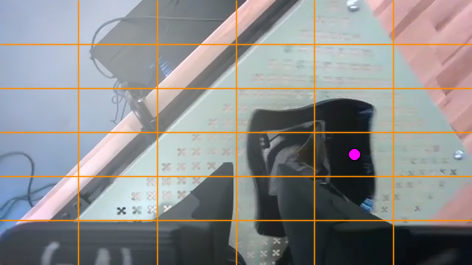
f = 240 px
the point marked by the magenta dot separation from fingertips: 8.6 cm
